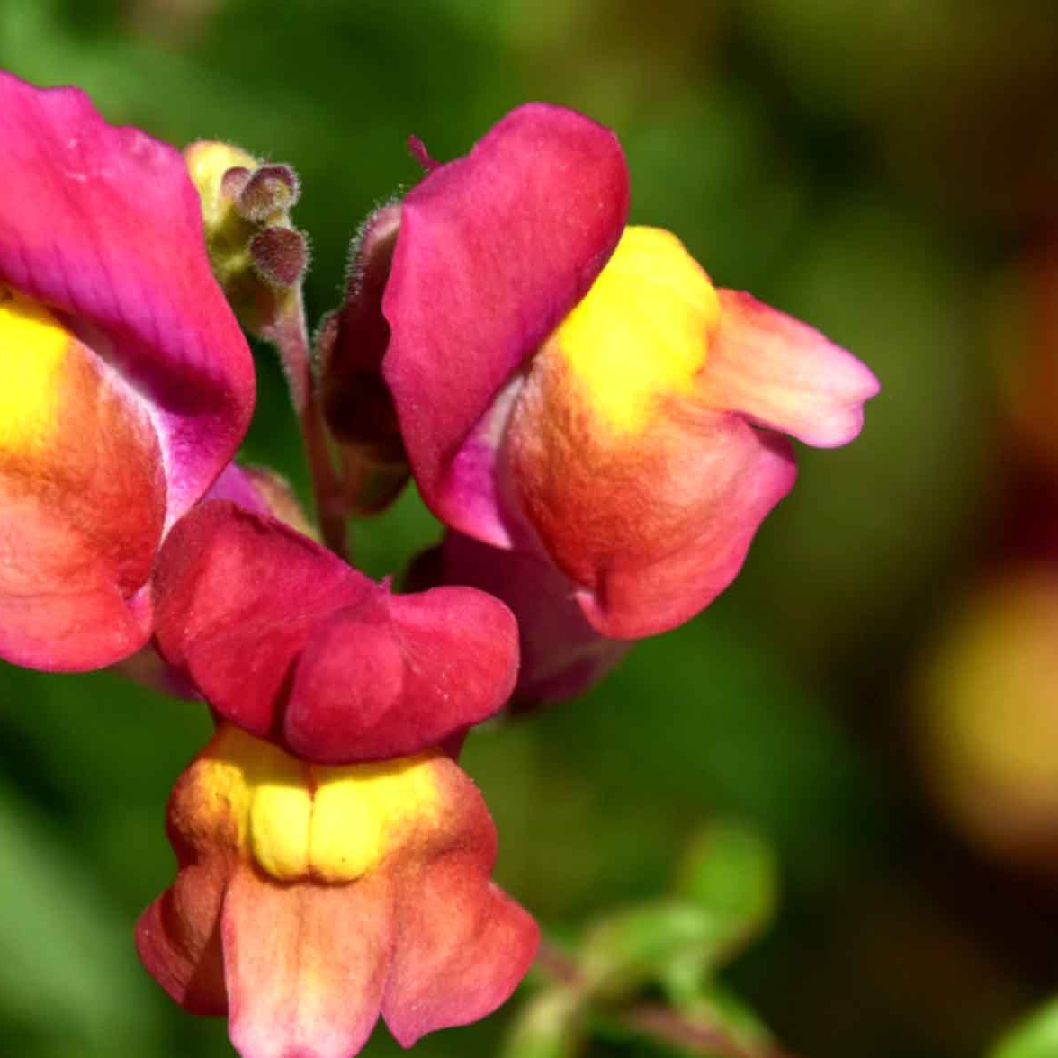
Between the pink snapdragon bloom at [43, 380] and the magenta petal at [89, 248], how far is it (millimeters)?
9 mm
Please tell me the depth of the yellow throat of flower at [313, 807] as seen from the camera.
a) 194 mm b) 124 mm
a
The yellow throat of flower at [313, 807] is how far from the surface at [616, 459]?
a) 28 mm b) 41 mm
a
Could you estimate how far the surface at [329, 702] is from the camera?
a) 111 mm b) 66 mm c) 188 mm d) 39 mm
c
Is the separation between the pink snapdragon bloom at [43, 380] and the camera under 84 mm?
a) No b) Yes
a
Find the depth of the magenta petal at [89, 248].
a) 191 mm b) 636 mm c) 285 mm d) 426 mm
a
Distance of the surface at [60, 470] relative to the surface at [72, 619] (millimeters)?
9 mm
